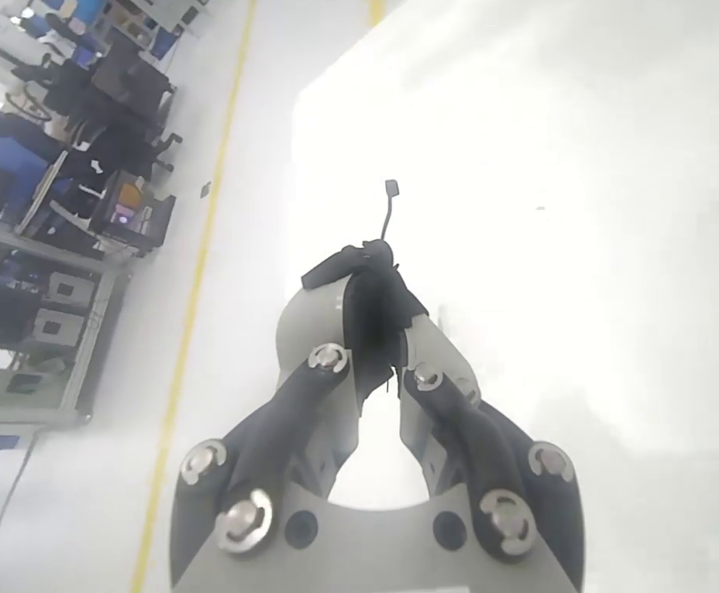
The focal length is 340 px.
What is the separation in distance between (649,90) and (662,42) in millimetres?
53

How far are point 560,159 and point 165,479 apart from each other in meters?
2.12

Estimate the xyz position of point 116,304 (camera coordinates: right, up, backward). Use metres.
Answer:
(-1.928, -0.058, -2.900)

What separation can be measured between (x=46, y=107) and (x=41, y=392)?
7.090 ft

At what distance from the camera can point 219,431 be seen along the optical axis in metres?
1.63

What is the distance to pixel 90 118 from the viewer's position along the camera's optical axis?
294.0 centimetres

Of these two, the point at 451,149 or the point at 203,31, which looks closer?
the point at 451,149

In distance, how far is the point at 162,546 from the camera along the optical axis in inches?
65.05

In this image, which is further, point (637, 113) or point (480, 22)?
point (480, 22)

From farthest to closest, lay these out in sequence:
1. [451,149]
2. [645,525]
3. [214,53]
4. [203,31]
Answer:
[203,31] → [214,53] → [451,149] → [645,525]

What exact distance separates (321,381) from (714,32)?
0.45m

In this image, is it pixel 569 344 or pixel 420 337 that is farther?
pixel 569 344

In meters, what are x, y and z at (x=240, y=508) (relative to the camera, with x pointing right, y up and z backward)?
(-0.020, -0.037, -0.063)

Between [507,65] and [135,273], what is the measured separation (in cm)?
326.2

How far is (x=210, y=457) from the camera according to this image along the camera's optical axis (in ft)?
0.25

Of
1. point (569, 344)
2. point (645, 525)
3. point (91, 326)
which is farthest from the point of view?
point (91, 326)

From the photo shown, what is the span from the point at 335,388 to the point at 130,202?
3216 millimetres

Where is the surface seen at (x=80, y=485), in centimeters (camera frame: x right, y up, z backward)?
(-174.9, -119.3, -234.9)

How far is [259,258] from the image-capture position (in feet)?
6.03

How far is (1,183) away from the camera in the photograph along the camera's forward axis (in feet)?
7.61

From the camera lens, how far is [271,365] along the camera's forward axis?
59.89 inches

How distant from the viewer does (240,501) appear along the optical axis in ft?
0.21

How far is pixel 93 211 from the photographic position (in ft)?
9.40
